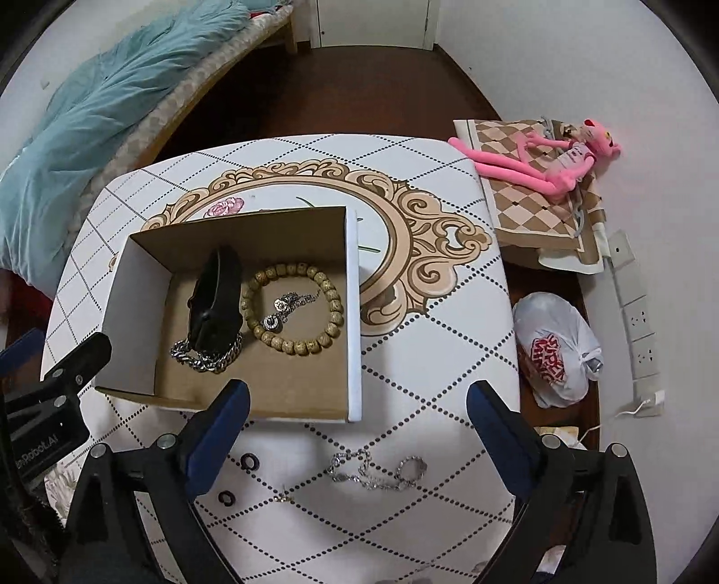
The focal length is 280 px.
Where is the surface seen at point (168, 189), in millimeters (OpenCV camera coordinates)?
(-238, -146, 266)

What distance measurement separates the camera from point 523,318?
581 mm

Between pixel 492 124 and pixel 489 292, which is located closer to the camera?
pixel 489 292

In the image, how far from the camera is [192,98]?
48.6 centimetres

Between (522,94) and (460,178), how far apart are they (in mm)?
962

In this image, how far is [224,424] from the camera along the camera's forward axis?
0.273 feet

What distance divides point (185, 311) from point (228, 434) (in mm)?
164

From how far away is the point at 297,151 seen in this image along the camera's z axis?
0.276 m

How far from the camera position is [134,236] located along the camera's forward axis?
15.8 centimetres

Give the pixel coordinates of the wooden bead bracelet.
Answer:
(335, 310)

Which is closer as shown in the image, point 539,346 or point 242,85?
point 539,346

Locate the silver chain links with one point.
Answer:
(202, 357)

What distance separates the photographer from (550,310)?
1.807 ft

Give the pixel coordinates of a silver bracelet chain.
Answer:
(364, 471)

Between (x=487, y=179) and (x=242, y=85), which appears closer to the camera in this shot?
(x=487, y=179)

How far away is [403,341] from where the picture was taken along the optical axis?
7.91 inches

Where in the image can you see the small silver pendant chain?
[288, 306]

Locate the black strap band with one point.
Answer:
(216,306)

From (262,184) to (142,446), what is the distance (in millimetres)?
282

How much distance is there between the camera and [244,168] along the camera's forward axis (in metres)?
0.270

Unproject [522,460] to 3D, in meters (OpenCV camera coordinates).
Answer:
(0.049, 0.046, 0.062)

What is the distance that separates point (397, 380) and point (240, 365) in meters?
0.117
